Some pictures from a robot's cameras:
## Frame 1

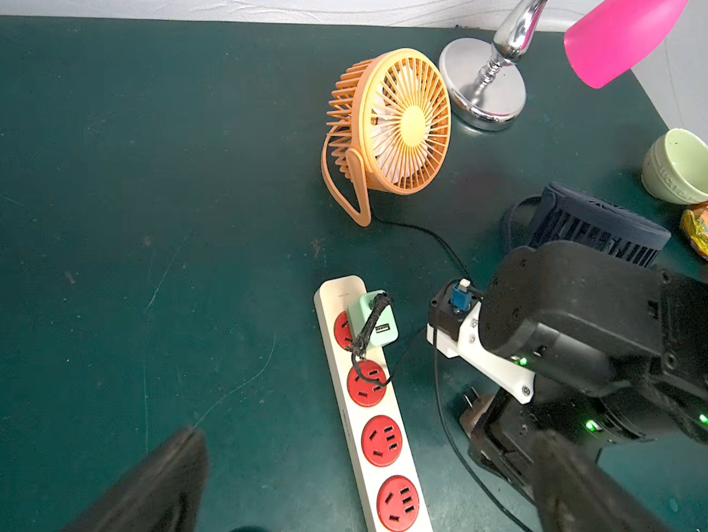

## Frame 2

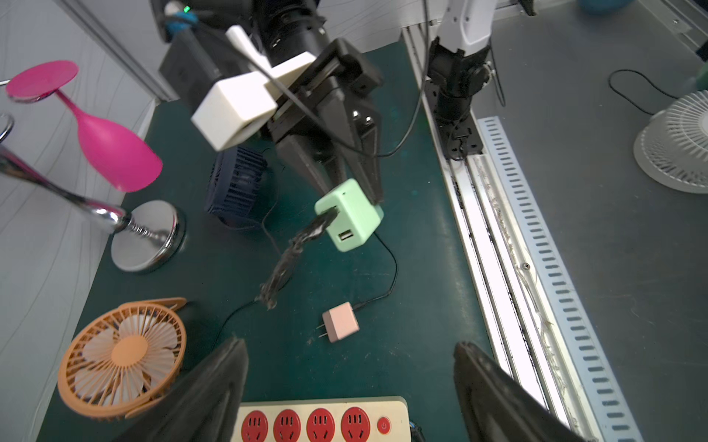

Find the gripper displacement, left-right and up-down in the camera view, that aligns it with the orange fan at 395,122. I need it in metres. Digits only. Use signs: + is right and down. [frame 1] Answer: 0.024, -0.036
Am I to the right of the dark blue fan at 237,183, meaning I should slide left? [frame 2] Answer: yes
